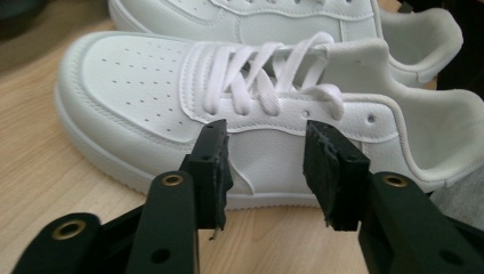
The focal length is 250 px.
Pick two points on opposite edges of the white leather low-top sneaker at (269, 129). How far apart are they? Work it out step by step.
Real size ≈ 9.7 cm
Edge pixels: (269, 205), (270, 44)
Size in pixels = √((270 − 269)² + (205 − 44)²) = 161 px
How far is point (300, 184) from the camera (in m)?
0.145
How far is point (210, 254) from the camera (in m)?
0.161
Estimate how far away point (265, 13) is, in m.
0.173
